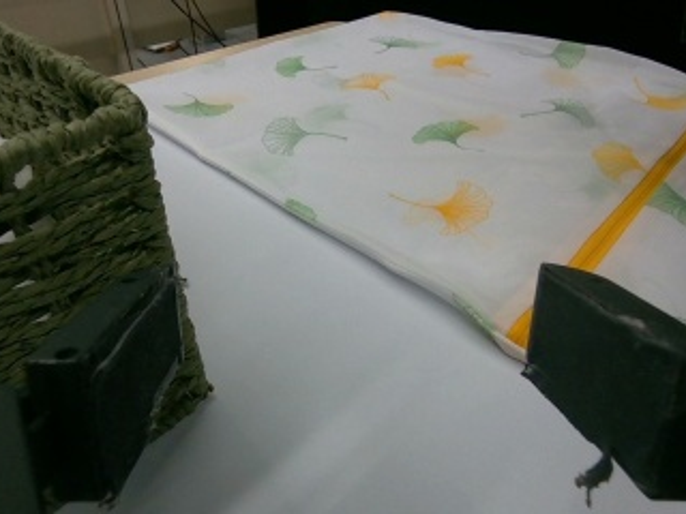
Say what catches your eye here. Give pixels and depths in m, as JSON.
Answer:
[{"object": "bag", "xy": [509, 138], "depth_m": 0.373}]

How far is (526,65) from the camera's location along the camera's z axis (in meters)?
0.515

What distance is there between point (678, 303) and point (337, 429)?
0.185 metres

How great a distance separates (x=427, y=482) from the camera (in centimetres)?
16.5

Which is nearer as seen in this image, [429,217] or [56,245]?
[56,245]

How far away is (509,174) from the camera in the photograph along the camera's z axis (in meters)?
0.330

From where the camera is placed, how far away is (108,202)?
0.113m

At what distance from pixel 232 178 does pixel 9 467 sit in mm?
275

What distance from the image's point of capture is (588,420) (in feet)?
0.268

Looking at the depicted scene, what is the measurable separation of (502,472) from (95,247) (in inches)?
6.08

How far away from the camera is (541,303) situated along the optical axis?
0.094m

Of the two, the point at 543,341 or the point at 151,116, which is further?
the point at 151,116

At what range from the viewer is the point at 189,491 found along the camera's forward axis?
15.7 cm

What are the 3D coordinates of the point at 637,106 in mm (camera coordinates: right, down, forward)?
(267, -138, 434)

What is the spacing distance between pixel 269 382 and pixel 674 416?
0.150 m

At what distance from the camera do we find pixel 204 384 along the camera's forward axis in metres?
0.175

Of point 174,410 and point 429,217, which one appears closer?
point 174,410

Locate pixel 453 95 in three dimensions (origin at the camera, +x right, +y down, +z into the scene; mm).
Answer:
(102, -150, 437)
